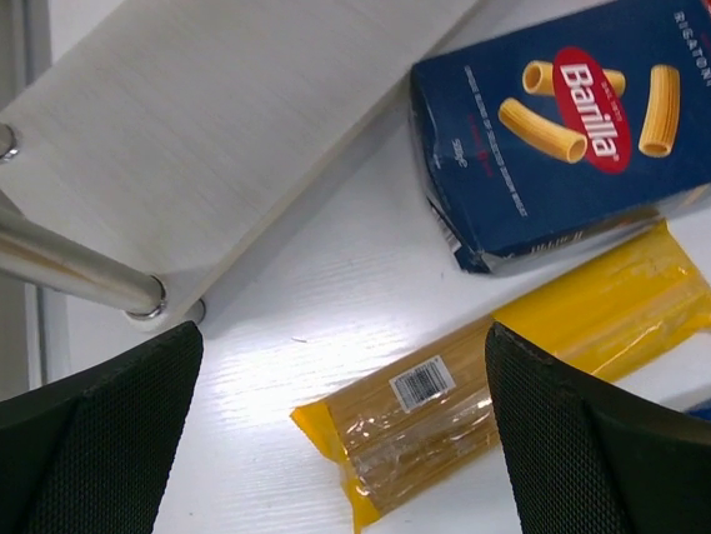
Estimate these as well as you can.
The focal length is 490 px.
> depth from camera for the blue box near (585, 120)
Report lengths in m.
It's roughly 0.310 m from the lens.
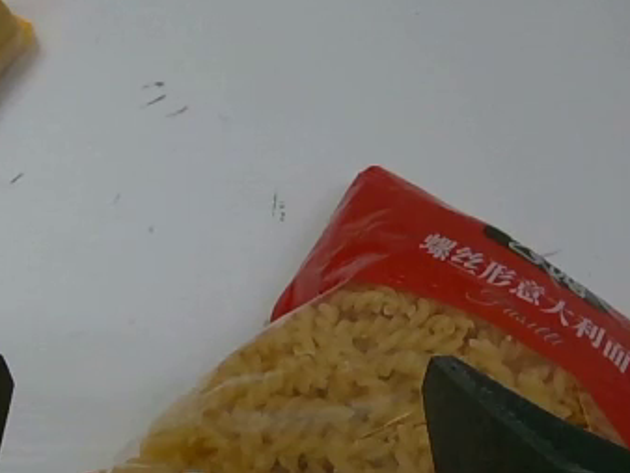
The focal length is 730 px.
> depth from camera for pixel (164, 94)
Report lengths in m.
It's roughly 0.361 m from the lens.
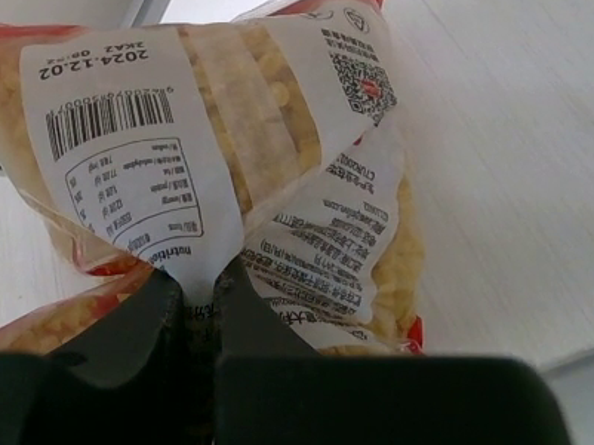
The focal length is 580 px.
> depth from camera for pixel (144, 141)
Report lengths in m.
It's roughly 0.131 m from the lens.
